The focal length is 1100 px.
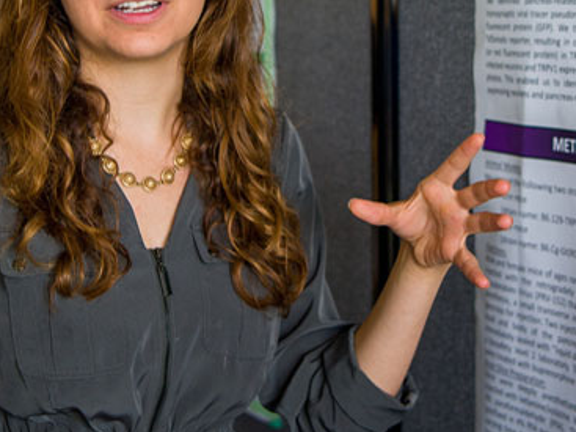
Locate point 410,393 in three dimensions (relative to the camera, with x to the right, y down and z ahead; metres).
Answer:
(0.14, 0.20, 1.26)

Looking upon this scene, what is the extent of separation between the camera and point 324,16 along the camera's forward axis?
163 centimetres

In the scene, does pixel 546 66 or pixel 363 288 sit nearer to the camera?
pixel 546 66

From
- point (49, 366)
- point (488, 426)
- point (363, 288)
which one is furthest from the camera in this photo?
point (363, 288)

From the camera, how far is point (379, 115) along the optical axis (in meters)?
1.49

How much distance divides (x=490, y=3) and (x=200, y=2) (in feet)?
1.09

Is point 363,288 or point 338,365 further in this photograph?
point 363,288

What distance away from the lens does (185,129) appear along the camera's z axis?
4.29ft

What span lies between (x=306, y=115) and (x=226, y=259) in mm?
511

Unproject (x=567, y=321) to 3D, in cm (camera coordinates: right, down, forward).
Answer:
(30, 11, 120)

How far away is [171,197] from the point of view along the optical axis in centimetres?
126

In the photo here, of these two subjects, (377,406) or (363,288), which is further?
(363,288)

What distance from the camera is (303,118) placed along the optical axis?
5.56ft

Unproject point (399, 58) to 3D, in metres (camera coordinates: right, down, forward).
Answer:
(0.15, -0.21, 1.45)

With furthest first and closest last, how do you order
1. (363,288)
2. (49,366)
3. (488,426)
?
1. (363,288)
2. (488,426)
3. (49,366)

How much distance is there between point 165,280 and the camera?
1200 mm

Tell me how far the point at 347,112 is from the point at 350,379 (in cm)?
47

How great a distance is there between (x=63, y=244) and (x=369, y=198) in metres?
0.54

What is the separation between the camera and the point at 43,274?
45.6 inches

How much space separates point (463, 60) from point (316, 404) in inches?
17.4

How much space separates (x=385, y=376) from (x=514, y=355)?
17cm

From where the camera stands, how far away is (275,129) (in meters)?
1.36

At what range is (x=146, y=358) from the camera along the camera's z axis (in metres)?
1.17
